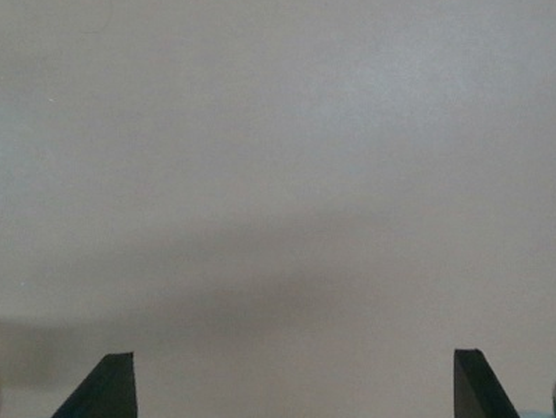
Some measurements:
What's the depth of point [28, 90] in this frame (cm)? 65.7 cm
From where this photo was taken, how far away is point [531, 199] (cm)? 60.4 cm
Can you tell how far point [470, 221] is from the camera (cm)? 61.6 cm
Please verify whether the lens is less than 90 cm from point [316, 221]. yes
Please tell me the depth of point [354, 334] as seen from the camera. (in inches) 25.6 in
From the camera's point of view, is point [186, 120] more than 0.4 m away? yes
